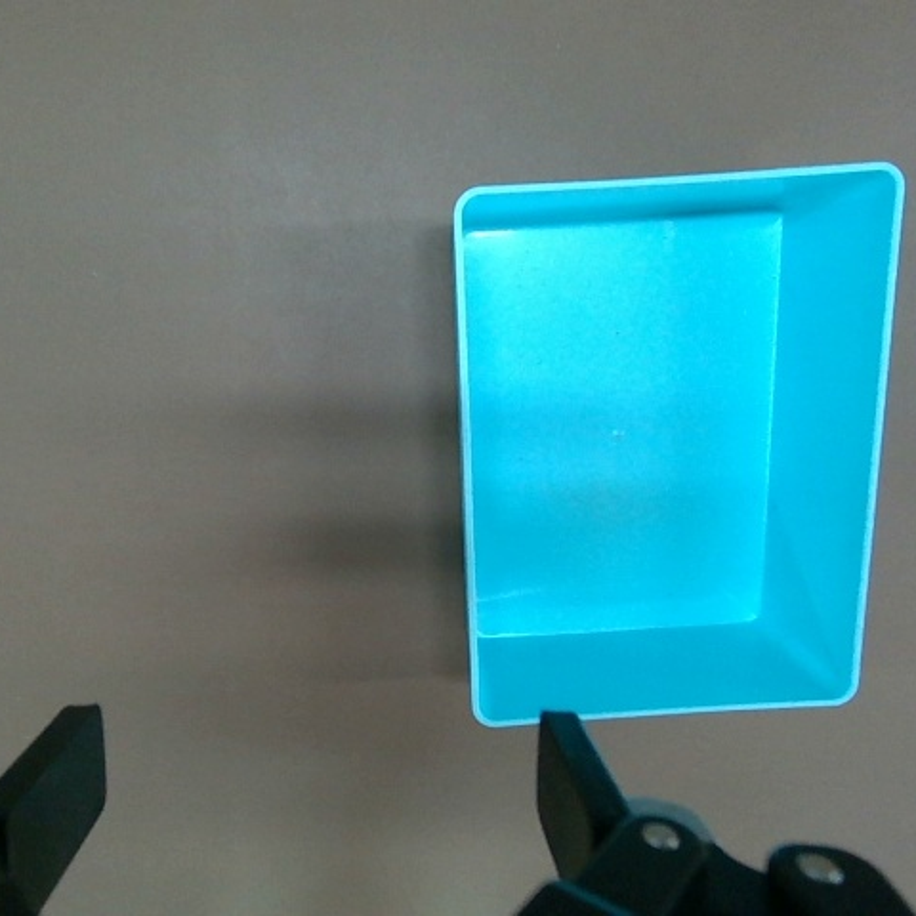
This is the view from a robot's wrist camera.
1. Would the gripper have to move left or right to meet the box at (831, 458)?
Confirmed: right.
2. Does the TCP fall short of the box at (831, 458) after 20 cm along its heading? (Y/N)
Y
3. Please tell me if, in the camera image, the end effector must shift up or down to be aimed at the box at (831, 458).
The gripper should go up.
